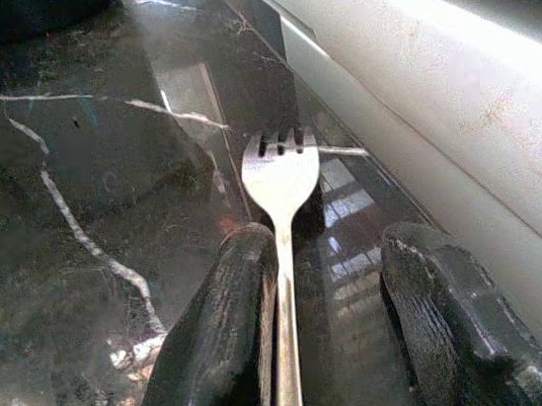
(1) What is the distance between the camera and point (389, 377) in cm? Just the number.
Solution: 8.9
(2) Compute the depth of point (34, 381) in camera coordinates. Answer in cm. Just the number.
Solution: 10.6
(3) Need the farther of point (173, 198) and point (147, 357) from the camera.
Solution: point (173, 198)
(4) Along the optical axis, what's the offset from point (529, 50) to point (475, 230) in cm? Just the number.
Solution: 5.4
(5) Check whether the distance from the camera to point (196, 209) is below 6 cm. Write 1 for yes and 0 for no.
Solution: 0
